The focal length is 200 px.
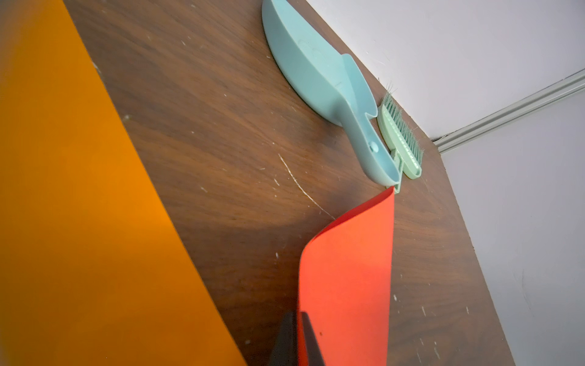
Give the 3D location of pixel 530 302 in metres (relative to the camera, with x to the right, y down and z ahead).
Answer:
(0.494, 0.199, 0.423)

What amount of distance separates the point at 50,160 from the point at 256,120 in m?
0.095

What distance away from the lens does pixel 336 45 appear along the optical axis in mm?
294

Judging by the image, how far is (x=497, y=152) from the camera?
509 millimetres

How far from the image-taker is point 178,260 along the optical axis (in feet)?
0.267

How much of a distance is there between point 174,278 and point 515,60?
2.059 feet

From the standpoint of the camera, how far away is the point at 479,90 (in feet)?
1.464

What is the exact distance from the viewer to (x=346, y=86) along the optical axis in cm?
24.7

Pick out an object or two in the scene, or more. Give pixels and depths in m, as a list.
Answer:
- orange paper [78, 222]: 0.067 m
- sheet [348, 279]: 0.134 m

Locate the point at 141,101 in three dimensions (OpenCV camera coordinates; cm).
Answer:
(-6.8, -4.1, 9.1)

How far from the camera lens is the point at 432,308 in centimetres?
22.9

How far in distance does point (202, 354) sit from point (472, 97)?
648 millimetres

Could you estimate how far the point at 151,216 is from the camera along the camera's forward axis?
8.0 cm

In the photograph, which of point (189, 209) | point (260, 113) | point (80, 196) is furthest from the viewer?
point (260, 113)

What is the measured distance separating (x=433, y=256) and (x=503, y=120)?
1.511 feet

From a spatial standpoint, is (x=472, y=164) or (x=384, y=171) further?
(x=472, y=164)

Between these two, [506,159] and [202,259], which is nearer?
[202,259]

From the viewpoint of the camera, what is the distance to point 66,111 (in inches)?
2.89
